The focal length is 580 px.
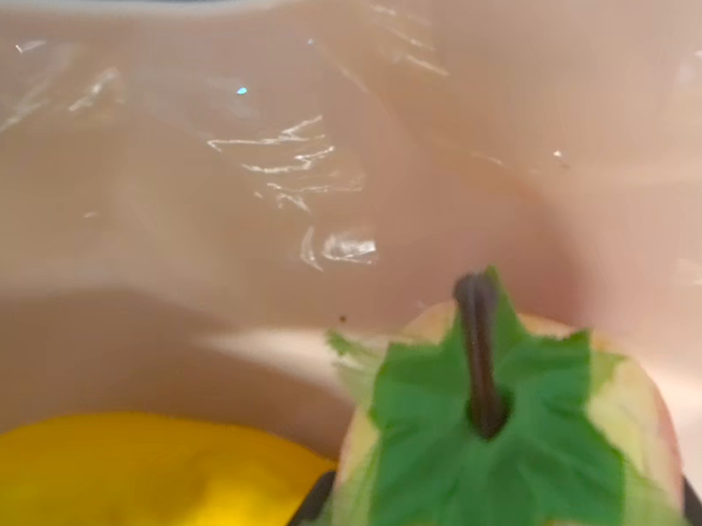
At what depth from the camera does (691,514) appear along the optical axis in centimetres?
7.7

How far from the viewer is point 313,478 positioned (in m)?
0.119

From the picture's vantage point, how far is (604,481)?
0.213ft

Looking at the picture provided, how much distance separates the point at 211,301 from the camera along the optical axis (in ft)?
0.426

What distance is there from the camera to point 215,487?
10.9 cm

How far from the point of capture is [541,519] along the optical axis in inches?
2.60

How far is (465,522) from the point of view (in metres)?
0.069
